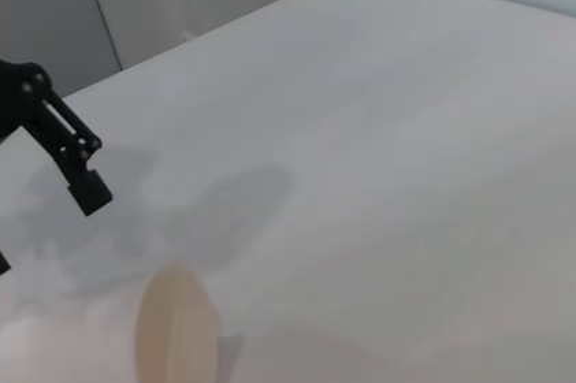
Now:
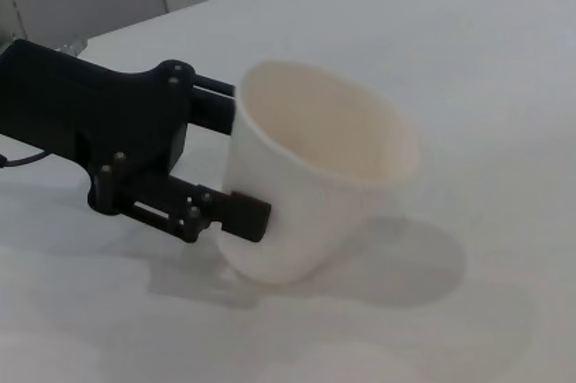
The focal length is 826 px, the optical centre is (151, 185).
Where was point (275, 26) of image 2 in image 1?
[213, 81]
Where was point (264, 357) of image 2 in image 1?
out of view
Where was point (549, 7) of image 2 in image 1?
[468, 39]
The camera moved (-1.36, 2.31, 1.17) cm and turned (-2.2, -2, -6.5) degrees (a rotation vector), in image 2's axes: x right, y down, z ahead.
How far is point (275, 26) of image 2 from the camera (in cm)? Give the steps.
In image 1: (213, 81)
Lens distortion: small
With the camera's turn undone = (213, 81) rotated by (2.2, 2, 6.5) degrees = (256, 58)
Parallax in y = 58 − 26 = 32 px
Pixels from centre = 58 − 185 = -127 px
Depth = (focal length × move down − pixels from centre × move ahead) ÷ parallax = (826 × 2.31 − (-127) × 1.17) ÷ 32 = (1908.06 − (-148.59)) ÷ 32 = 2056.65 ÷ 32 = 64.3 cm
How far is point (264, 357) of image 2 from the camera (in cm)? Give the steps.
In image 1: out of view, so can't triangulate
Estimated depth ≈ 35.1 cm
